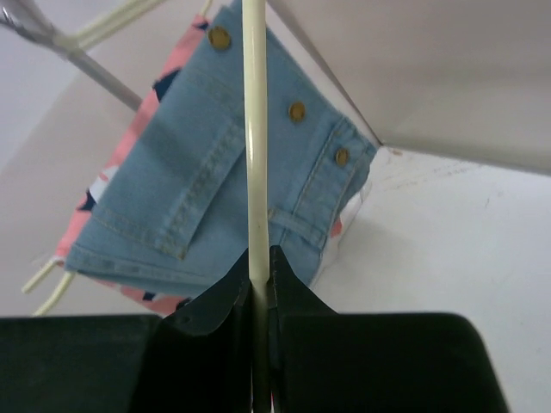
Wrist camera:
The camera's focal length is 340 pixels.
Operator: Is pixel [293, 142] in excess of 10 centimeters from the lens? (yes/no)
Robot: Yes
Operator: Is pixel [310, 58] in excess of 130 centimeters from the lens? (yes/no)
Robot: No
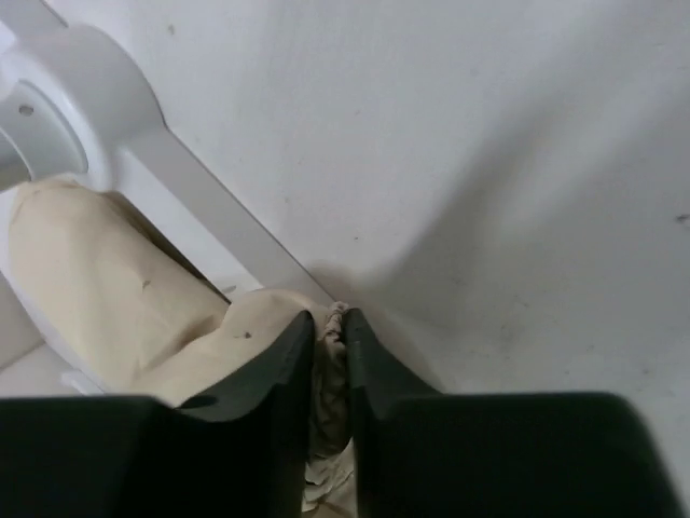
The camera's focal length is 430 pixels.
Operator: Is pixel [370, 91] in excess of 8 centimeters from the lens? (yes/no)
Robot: Yes
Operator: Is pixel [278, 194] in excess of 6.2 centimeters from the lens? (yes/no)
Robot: Yes
